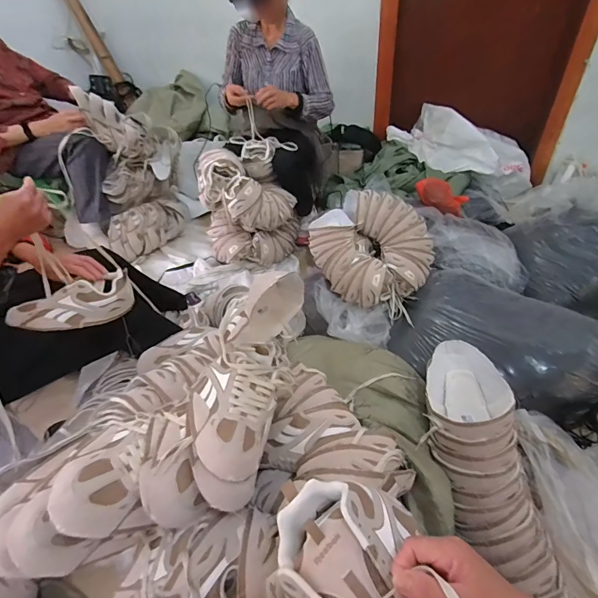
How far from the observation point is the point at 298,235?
160.0cm

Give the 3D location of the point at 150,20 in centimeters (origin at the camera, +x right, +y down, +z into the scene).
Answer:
(-73.8, -141.2, 194.7)

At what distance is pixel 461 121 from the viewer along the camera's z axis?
172.9 centimetres

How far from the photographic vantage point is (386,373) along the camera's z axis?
815mm

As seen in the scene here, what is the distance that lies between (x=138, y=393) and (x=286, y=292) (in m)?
0.323

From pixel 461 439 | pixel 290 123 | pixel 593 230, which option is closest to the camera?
pixel 461 439

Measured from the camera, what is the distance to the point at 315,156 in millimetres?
1528

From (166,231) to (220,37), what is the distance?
1.113 m

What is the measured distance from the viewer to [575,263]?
116.2 cm

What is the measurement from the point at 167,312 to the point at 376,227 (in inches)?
27.54

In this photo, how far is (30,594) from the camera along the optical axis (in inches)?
28.02

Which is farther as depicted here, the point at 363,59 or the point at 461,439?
the point at 363,59

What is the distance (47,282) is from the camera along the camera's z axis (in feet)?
2.803

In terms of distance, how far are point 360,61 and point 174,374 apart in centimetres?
166.8

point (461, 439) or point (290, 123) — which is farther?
point (290, 123)

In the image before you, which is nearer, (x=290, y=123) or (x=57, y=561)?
(x=57, y=561)

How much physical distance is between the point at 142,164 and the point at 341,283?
1023mm

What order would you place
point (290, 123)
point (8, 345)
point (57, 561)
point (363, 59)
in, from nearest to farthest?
1. point (57, 561)
2. point (8, 345)
3. point (290, 123)
4. point (363, 59)

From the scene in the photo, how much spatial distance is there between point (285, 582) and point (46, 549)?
302 mm

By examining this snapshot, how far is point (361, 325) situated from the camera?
1.097 metres

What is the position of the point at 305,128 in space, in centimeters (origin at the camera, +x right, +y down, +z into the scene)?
(3.1, -67.1, 145.1)

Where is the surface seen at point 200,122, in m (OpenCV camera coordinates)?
(-0.491, -0.901, 1.939)

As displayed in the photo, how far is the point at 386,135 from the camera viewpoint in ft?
5.880
